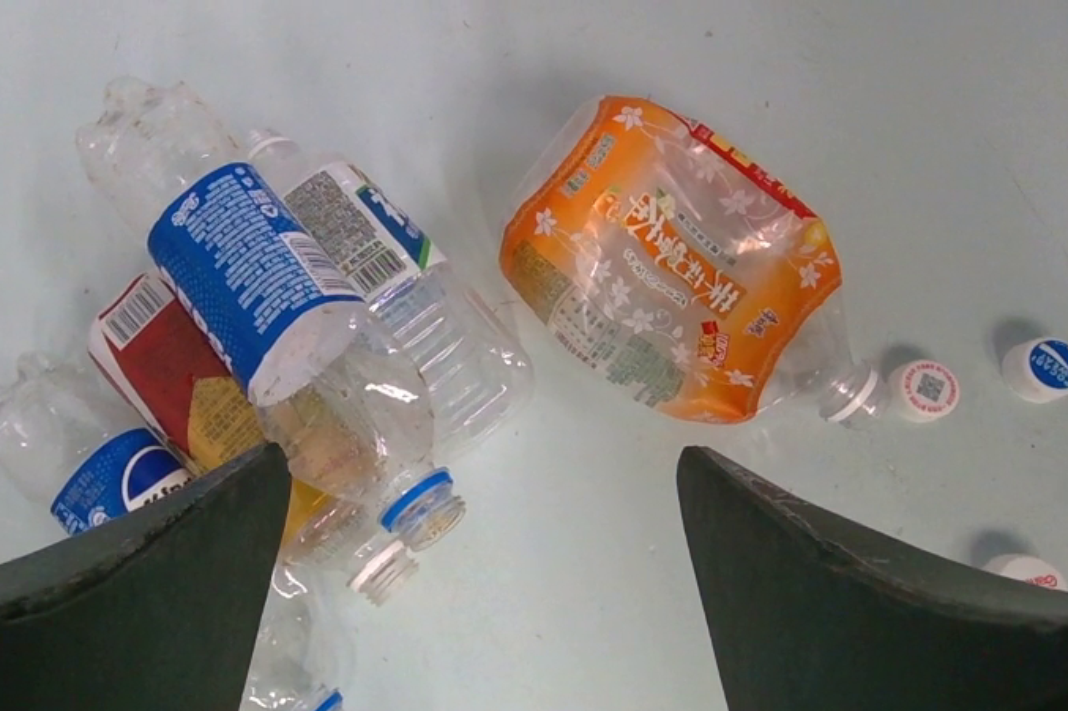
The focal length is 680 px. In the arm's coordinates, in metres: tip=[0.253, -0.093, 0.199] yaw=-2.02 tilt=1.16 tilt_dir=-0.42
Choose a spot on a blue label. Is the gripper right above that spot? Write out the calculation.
Blue label: at (131, 472)
Spot straight below the gripper: (506, 523)
Error right in the image ≈ -0.162 m
Error up in the image ≈ 0.018 m
Image right, in the arm's axes = (cos(yaw), sin(yaw)) = (cos(-2.02), sin(-2.02)) = (-0.434, -0.901)
Image up, in the arm's axes = (-sin(yaw), cos(yaw)) = (0.901, -0.434)
Move = error right × image right + error up × image up = -0.162 × (-0.434, -0.901) + 0.018 × (0.901, -0.434) = (0.087, 0.138) m
New position = tip + move = (0.253, -0.093) + (0.087, 0.138) = (0.340, 0.045) m
Length of the move = √(0.087² + 0.138²) = 0.163 m
Lined up (within 0.02 m)? 0.163 ≥ 0.02, so no
